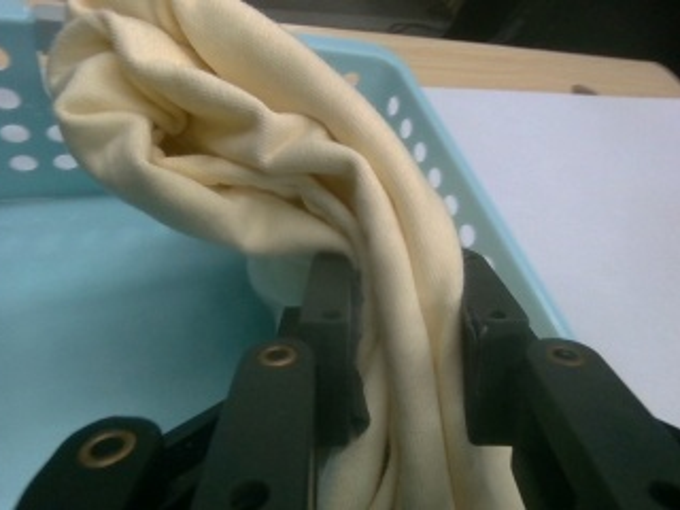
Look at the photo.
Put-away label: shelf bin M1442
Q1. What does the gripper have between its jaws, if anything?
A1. A cream cloth

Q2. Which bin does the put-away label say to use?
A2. M1442

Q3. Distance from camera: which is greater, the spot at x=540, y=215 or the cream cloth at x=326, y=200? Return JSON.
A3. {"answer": "spot at x=540, y=215"}

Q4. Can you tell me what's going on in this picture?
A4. A dark two-jawed gripper has a bunched-up cream cloth between its jaws, above a light blue plastic basket with round holes in its sides.

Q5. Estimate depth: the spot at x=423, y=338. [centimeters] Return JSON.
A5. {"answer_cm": 8.5}

